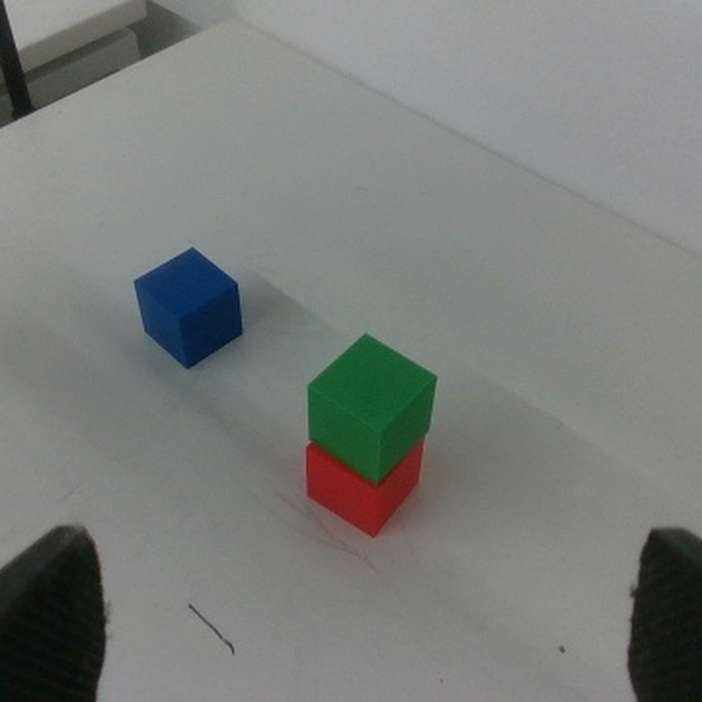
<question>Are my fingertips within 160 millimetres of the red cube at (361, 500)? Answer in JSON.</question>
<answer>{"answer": false}</answer>
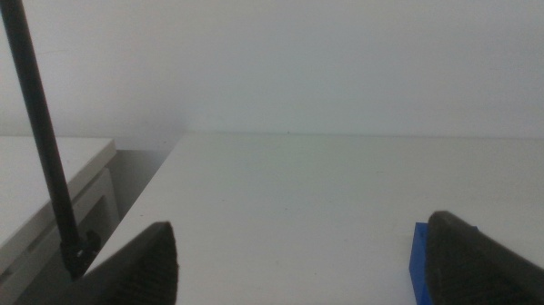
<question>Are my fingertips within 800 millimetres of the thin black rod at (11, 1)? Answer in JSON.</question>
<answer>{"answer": true}</answer>
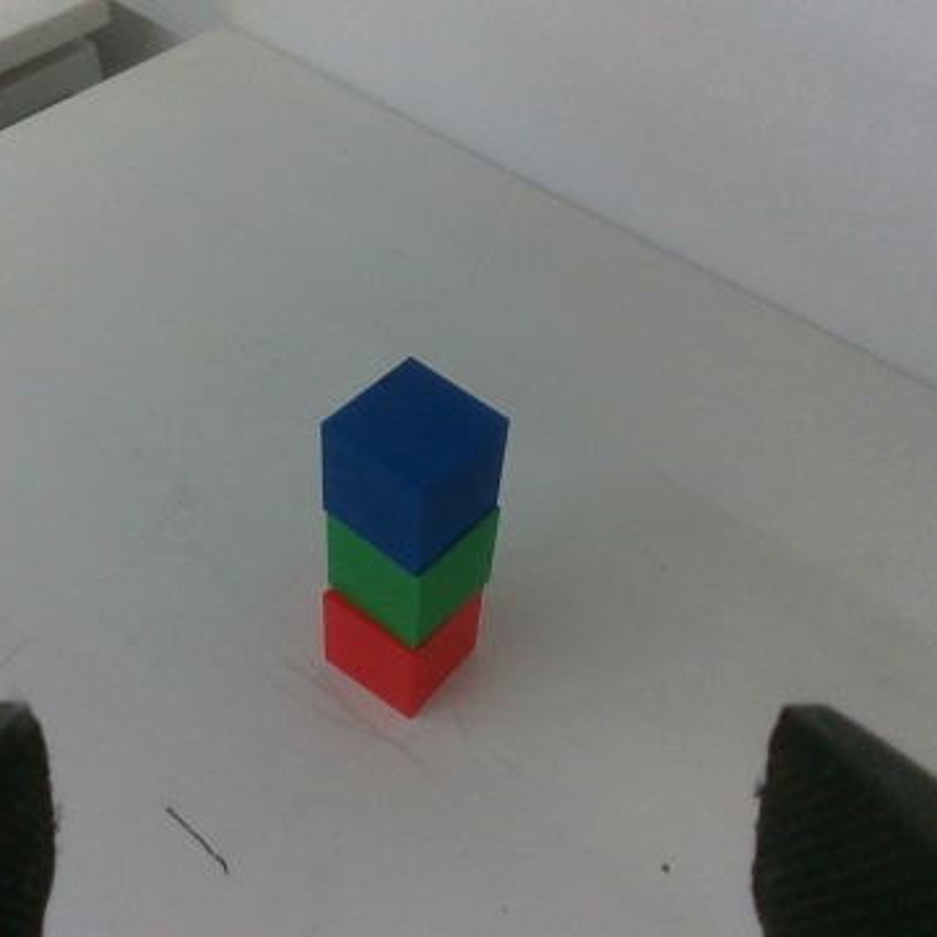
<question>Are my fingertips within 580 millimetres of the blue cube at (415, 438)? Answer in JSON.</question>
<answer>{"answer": true}</answer>
